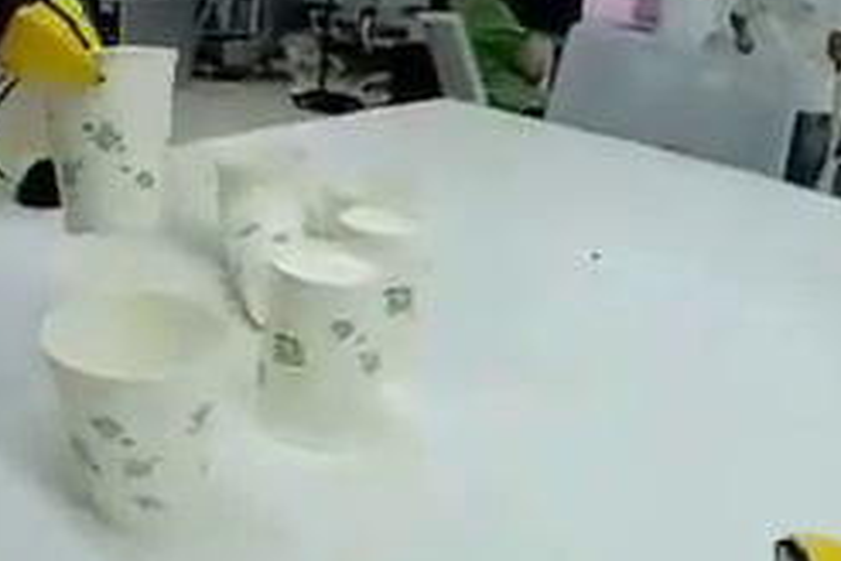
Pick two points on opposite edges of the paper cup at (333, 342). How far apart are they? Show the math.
Actual size: about 5.8 cm
Edge pixels: (264, 342), (384, 342)
Apparent size = 384 - 264 = 120 px
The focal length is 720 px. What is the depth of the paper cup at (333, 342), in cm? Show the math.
Distance from the camera = focal length * actual size / apparent size = 720 * 5.8 / 120 = 34.8 cm
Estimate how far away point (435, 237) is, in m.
0.651
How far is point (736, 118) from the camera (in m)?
1.072
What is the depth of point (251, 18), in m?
4.986
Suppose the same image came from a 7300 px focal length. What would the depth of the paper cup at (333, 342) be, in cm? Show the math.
Distance from the camera = focal length * actual size / apparent size = 7300 * 5.8 / 120 = 352.8 cm
